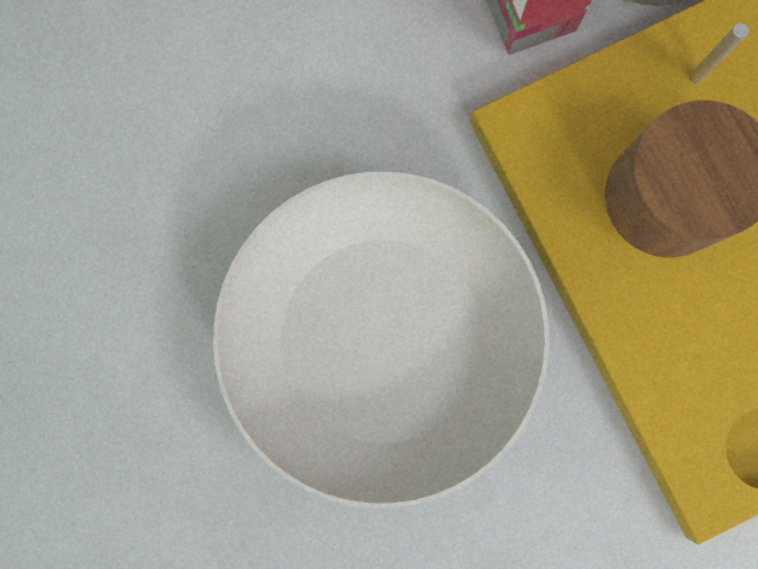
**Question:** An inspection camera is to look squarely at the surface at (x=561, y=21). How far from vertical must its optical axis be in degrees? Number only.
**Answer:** 90

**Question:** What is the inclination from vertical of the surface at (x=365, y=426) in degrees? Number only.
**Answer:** 90

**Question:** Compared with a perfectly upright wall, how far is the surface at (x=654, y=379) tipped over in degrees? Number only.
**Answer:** 90

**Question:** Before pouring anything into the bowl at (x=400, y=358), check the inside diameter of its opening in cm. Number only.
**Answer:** 12.8

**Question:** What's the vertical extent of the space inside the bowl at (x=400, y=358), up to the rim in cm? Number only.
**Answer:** 3.3

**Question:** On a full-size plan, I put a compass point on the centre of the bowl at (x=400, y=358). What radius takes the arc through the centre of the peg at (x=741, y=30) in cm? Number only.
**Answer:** 18.0

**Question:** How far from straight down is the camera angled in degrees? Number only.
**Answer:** 7

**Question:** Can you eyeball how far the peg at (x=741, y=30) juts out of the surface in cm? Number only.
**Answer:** 4.5

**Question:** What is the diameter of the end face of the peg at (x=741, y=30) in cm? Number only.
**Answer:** 0.6

